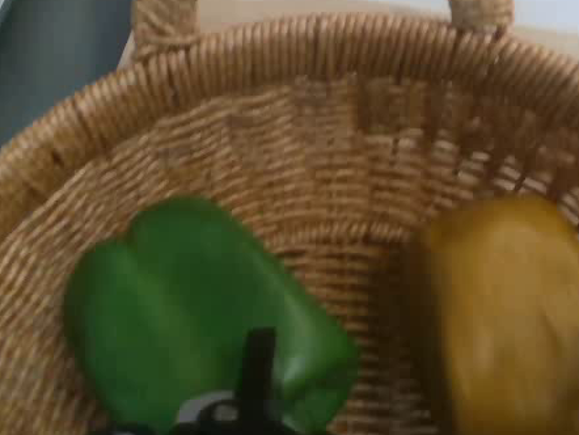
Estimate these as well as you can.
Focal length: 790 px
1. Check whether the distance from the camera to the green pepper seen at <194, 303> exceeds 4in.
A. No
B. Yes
B.
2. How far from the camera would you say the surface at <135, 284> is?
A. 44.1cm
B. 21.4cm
B.
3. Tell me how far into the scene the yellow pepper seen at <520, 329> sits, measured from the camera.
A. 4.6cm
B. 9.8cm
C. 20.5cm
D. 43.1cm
C.
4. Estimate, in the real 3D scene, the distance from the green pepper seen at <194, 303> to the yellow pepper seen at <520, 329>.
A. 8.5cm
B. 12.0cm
A.
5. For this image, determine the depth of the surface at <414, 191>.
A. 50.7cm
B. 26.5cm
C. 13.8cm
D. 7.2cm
B.
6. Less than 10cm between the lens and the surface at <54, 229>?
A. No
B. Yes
A.
